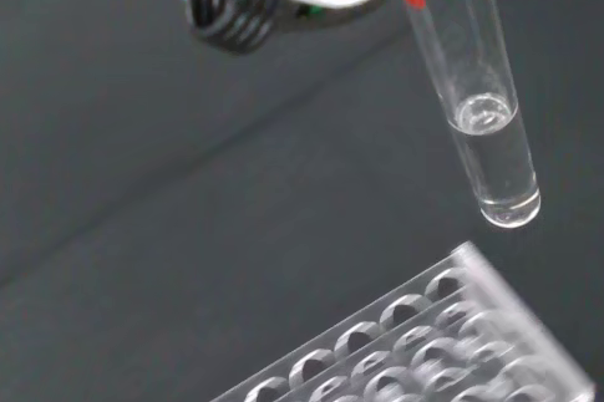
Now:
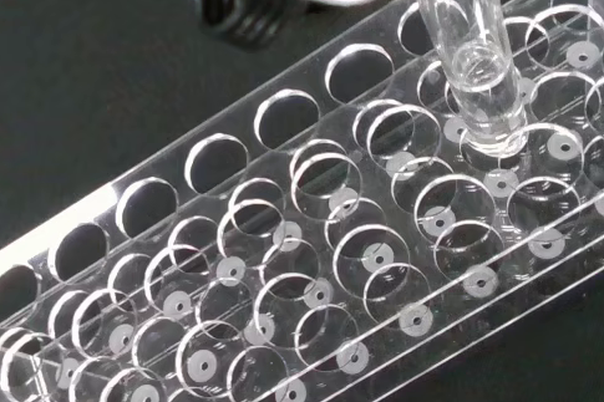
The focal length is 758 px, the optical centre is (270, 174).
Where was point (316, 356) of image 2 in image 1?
out of view
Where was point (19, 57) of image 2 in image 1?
[65, 313]
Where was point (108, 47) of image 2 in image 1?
[135, 309]
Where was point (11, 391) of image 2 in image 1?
out of view
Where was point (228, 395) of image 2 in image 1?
out of view
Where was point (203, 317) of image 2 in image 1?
out of view
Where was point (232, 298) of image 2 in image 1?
out of view
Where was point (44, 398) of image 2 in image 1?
out of view
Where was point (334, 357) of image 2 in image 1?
out of view
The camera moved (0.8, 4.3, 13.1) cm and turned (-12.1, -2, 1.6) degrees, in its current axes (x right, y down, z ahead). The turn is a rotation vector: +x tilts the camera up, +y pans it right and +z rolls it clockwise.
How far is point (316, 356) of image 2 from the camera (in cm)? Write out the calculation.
Match in image 1: out of view, so can't triangulate
Estimated depth ~ 25.5 cm
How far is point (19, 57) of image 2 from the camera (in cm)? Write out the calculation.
Match in image 1: (65, 313)
Lens distortion: small
Corrected for the turn = (65, 313) rotated by (12.1, 2, -1.6) degrees = (98, 156)
Parallax in y = 156 - 57 = 99 px
Pixels from centre = 156 - 174 = -18 px
Depth = (focal length * move down - pixels from centre * move ahead) / parallax = (758 * 4.3 - (-18) * 13.1) / 99 = (3259.4 - (-235.8)) / 99 = 3495.2 / 99 = 35.3 cm
